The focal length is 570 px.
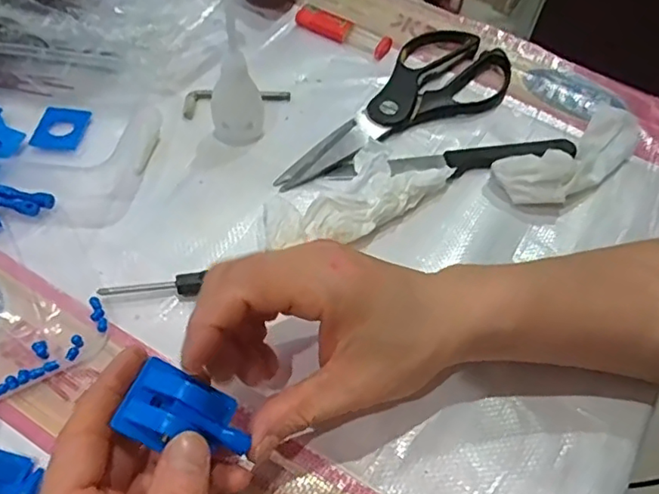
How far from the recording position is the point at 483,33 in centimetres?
52.1

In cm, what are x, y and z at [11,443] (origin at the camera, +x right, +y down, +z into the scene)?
(-16.4, 10.1, 28.2)

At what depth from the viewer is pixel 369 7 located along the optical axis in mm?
528

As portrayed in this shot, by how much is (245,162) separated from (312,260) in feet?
0.619

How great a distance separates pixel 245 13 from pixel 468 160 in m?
0.235

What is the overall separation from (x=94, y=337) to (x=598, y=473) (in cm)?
28.4

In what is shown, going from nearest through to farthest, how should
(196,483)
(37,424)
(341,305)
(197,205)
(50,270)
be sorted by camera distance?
1. (196,483)
2. (341,305)
3. (37,424)
4. (50,270)
5. (197,205)

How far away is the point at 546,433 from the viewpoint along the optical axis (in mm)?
303

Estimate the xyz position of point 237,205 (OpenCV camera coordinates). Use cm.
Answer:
(-6.1, -2.7, 38.2)

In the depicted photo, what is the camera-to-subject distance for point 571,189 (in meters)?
0.401

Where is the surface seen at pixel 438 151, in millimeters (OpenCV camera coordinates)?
(80, -69, 430)

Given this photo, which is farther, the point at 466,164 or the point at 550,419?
the point at 466,164

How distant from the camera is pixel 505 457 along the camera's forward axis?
29.5 cm

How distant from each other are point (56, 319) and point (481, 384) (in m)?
0.245

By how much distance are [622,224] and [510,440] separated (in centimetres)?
19.4

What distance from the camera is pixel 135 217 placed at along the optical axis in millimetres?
374

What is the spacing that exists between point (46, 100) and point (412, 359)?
0.333 metres

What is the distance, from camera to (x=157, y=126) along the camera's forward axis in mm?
414

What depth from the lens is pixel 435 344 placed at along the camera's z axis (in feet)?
0.858

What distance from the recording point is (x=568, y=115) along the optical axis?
1.543ft

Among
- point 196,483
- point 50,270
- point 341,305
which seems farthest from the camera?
point 50,270

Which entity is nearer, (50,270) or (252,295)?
(252,295)
